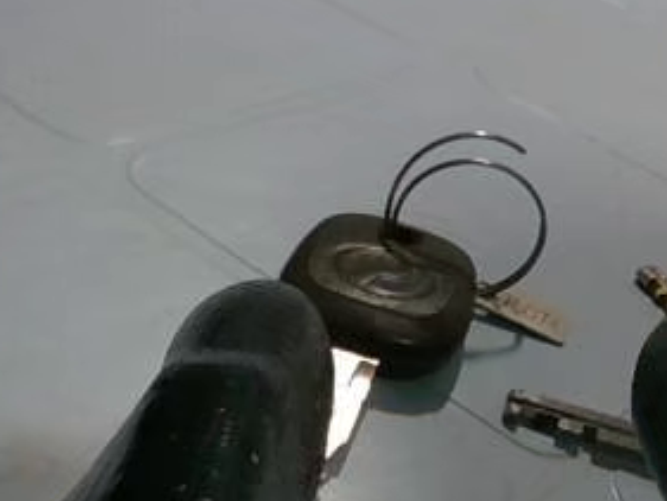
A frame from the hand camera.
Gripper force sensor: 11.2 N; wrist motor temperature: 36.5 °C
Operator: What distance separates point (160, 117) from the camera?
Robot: 8.5 in
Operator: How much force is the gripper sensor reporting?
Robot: The gripper force sensor reads 11.2 N.
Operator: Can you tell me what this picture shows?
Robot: A robot gripper's black fingers are close to some keys, one with a dark rounded head and a metal ring, on a pale grey surface.
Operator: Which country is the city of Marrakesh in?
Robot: Morocco
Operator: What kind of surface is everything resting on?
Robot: A smooth, pale grey surface with thin dark veins
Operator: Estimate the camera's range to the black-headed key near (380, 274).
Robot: 6.7 in
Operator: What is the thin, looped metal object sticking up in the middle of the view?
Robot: A split key ring
